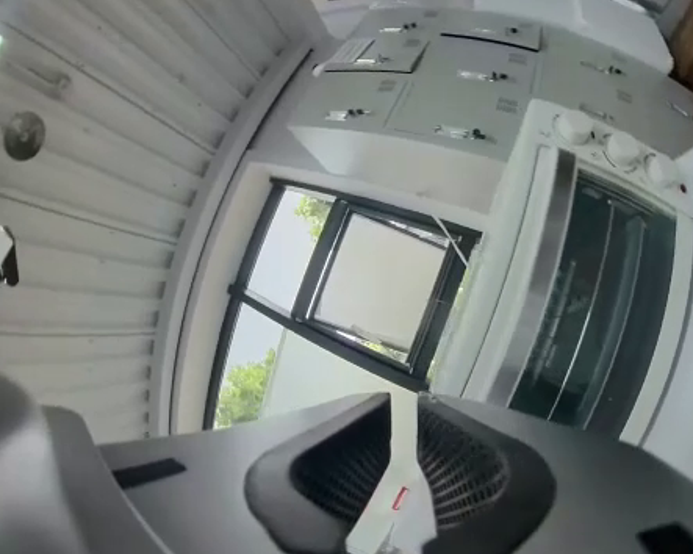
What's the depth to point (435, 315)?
~122.6 centimetres

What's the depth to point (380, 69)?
~76.0 centimetres

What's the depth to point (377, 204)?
~142.9 centimetres

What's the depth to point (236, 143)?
~158.5 centimetres

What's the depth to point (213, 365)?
~193.2 centimetres

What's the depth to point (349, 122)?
~78.2 centimetres

